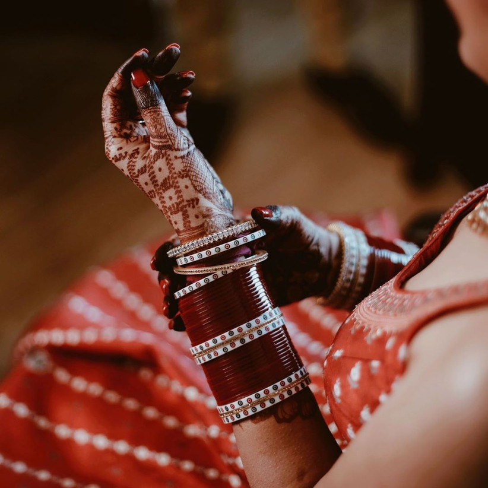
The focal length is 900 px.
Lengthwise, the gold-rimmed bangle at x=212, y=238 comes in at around 6.7 cm.
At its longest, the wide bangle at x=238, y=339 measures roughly 6.7 cm.
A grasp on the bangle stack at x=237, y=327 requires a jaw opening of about 6.5 cm.
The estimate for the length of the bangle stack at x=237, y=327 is 12.6 cm.
